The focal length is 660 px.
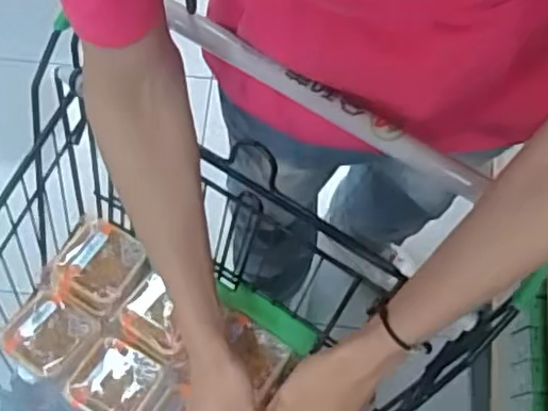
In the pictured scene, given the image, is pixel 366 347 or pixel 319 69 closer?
pixel 366 347

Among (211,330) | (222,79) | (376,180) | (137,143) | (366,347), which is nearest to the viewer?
(137,143)

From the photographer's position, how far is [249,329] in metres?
0.766

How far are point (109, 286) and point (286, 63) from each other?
352mm

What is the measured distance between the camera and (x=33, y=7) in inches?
74.04

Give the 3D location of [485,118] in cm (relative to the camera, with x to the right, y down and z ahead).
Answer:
(19.2, -7.9, 60.6)

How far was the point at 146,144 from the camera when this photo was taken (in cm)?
46.8

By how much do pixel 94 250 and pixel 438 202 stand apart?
20.46 inches

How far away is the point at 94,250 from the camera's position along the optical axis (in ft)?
2.593

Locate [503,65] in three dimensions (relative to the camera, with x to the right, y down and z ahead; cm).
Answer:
(18.3, -11.2, 53.3)

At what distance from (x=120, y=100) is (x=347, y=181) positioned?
822mm

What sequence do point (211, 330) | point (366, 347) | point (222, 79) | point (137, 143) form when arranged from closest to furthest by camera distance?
1. point (137, 143)
2. point (366, 347)
3. point (211, 330)
4. point (222, 79)

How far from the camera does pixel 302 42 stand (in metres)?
0.550

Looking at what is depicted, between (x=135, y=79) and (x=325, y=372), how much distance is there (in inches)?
10.65

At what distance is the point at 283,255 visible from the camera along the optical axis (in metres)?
1.287

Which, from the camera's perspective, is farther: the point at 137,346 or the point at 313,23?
the point at 137,346

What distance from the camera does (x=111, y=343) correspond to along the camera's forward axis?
77.2cm

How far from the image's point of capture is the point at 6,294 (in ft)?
2.485

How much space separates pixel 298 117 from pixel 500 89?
0.195 m

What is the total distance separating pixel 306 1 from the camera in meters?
0.465

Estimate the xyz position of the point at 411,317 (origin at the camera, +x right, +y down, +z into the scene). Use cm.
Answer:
(10.3, 8.4, 50.1)

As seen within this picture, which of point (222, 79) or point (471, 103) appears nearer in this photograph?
point (471, 103)

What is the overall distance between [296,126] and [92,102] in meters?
0.268
